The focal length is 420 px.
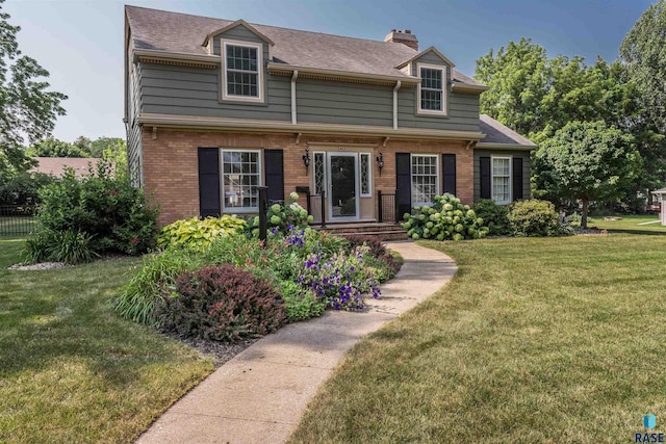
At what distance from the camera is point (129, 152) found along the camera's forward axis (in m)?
15.2

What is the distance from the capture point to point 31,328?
3.76m

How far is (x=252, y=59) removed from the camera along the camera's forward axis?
10.3 m

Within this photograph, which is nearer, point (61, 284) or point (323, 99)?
point (61, 284)

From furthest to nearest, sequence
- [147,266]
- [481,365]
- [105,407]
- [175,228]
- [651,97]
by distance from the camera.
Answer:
[651,97] → [175,228] → [147,266] → [481,365] → [105,407]

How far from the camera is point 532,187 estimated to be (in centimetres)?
1498

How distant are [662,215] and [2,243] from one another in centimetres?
2480

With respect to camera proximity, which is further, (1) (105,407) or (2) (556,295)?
(2) (556,295)

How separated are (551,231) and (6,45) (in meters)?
25.0

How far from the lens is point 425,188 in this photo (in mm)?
12336

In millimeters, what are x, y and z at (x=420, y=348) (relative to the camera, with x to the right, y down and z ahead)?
(677, 978, 3203)

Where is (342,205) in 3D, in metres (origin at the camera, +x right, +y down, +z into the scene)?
(0.27, -0.46, 11.50)

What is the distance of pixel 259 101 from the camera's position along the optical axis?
10336 millimetres

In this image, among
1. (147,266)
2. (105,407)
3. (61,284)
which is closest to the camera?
(105,407)

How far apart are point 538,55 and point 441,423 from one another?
2995cm

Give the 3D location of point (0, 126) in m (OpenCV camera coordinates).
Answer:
(-16.94, -4.88, 21.19)

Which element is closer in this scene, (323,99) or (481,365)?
(481,365)

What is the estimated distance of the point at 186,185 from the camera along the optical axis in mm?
9742

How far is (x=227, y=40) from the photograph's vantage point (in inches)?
393

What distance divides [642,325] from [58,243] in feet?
28.6

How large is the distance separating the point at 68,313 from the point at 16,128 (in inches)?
912

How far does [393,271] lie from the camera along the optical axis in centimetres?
613

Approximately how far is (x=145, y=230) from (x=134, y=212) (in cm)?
42
